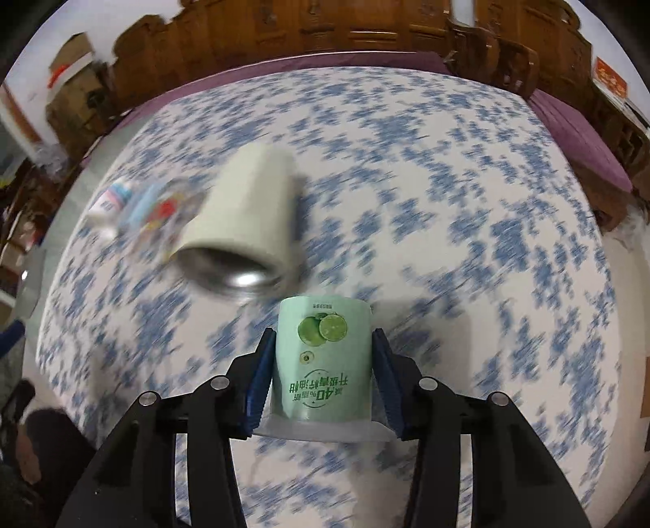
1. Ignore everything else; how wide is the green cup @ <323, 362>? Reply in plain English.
To fit around the green cup @ <323, 362>, the fingers should spread 4.2 centimeters.
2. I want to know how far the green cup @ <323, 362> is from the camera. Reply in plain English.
From the lens, the green cup @ <323, 362> is about 9.6 centimeters away.
